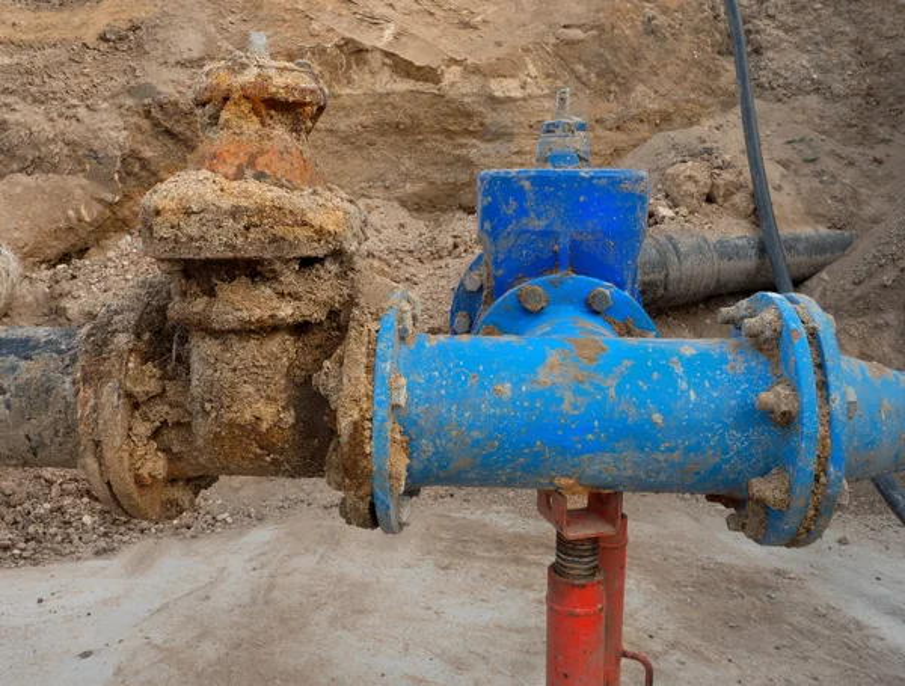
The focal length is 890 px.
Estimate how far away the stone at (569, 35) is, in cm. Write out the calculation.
Endpoints: (554, 35), (587, 35)
Real size ≈ 16.1 cm
Size in pixels = 587 − 554 = 33 px
Depth = focal length × real size ÷ size in pixels = 890 × 16.1 ÷ 33 = 434.2 cm
